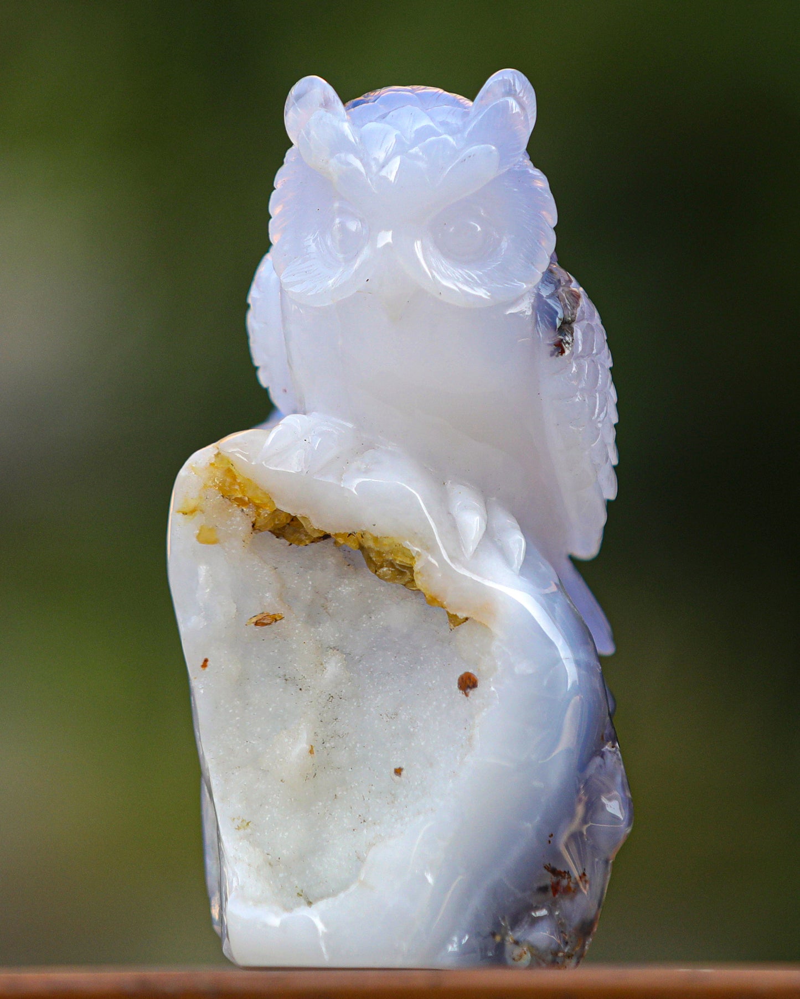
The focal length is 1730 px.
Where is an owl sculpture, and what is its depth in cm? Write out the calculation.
Location: (409, 556)
Edges: (397, 963), (415, 88)
Size in pixels = √((415 − 397)² + (963 − 88)²) = 875 px
Actual size ≈ 9.2 cm
Depth = focal length × actual size ÷ size in pixels = 1730 × 9.2 ÷ 875 = 18.2 cm
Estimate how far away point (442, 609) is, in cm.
18.3
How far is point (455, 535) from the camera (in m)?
0.18
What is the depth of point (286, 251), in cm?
18.5
